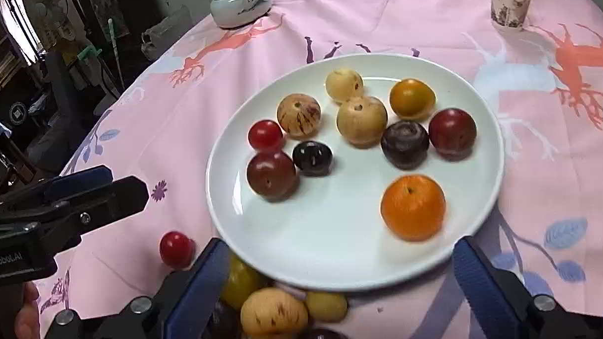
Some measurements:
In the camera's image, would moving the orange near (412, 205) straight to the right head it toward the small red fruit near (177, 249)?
no
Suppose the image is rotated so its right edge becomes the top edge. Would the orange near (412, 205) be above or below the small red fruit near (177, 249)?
above
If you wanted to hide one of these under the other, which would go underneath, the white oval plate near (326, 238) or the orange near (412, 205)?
the orange
